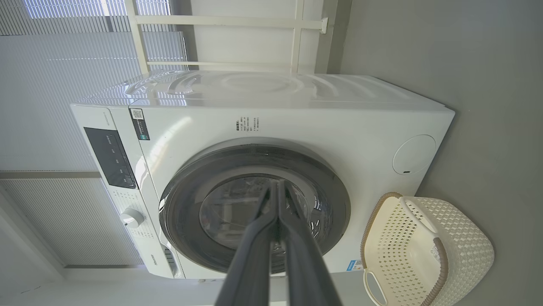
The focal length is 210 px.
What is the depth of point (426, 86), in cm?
51.2
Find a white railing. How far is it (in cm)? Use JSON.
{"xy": [297, 24], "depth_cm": 95.8}
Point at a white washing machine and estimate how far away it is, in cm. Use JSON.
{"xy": [197, 134], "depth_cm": 40.1}
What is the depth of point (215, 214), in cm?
54.5
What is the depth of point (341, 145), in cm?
43.4
